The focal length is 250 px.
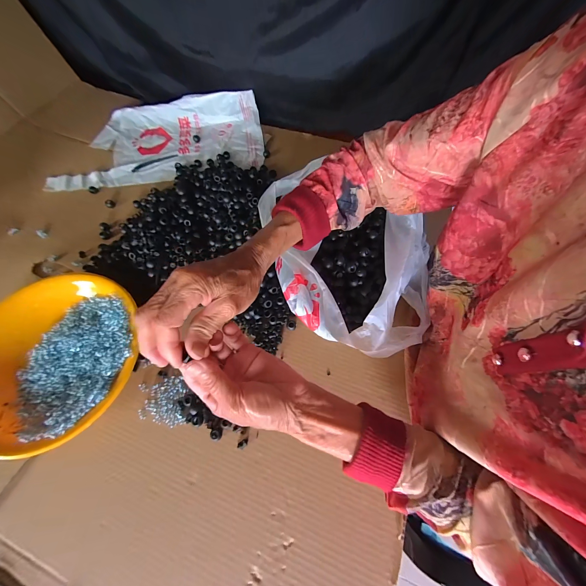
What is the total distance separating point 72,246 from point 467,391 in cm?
65.9

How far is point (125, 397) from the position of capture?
13.96 inches

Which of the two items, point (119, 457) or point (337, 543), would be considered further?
point (119, 457)

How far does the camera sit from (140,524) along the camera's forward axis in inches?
11.92

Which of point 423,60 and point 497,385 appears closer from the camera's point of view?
point 497,385

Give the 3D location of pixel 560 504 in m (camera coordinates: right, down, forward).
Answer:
(0.151, 0.120, 0.144)

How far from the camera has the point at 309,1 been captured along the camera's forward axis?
429 millimetres

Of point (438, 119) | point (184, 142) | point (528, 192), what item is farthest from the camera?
point (184, 142)

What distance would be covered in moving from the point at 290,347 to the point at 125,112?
27.62 inches

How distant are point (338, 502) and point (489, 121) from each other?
41.3cm

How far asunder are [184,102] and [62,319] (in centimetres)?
53.7

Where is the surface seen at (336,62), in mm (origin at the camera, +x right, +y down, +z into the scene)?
(82, -438, 481)

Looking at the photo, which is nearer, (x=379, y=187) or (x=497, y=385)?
(x=497, y=385)

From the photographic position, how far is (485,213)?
228 millimetres

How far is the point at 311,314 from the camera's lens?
13.99 inches

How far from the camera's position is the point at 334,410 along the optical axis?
245 mm

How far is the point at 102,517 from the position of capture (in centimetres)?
30.8

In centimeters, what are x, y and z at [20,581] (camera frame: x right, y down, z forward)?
(-30.3, 32.1, 28.2)

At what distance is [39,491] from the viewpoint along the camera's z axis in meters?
0.316

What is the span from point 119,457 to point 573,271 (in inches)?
19.51

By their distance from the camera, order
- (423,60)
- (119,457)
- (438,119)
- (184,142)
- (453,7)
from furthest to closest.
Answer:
(184,142) > (423,60) > (453,7) > (119,457) > (438,119)

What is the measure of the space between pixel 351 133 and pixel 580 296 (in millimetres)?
564

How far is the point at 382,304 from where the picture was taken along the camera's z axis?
0.306m
